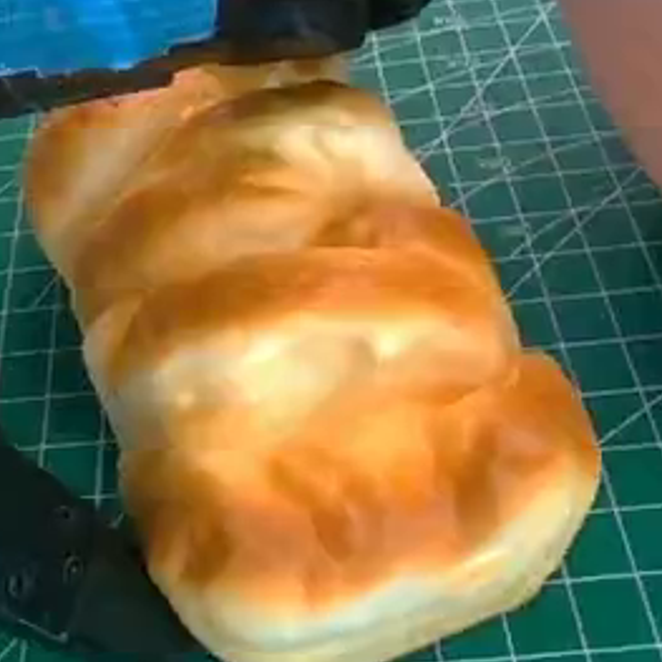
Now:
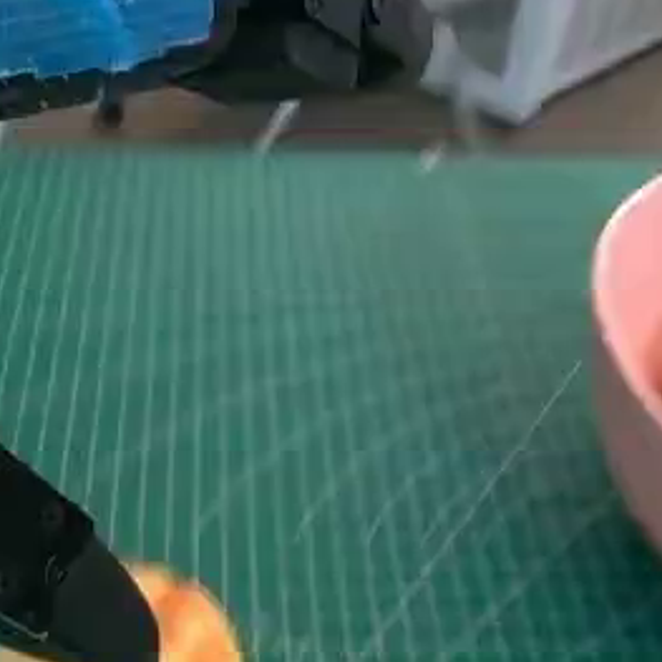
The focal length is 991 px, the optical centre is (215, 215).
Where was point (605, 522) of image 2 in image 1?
[637, 229]
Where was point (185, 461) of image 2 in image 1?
out of view
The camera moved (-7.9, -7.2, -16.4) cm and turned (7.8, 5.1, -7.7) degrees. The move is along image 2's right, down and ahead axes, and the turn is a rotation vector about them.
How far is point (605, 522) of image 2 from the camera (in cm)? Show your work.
In image 1: (637, 229)
Lens distortion: small
Without the rotation = (637, 229) rotated by (-7.8, -5.1, 7.7) degrees = (527, 412)
Disparity in y = 412 - 522 = -110 px
Pixels from centre = 412 - 215 = 197 px
Depth = (focal length · move down - pixels from centre · move ahead) / disparity = (991 · (-7.2) - 197 · (-16.4)) / (-110) = (-7135.2 - (-3230.8)) / (-110) = -3904.4 / (-110) = 35.5 cm
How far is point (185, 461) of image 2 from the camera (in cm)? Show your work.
In image 1: out of view, so can't triangulate
Depth by eye ≈ 35.9 cm
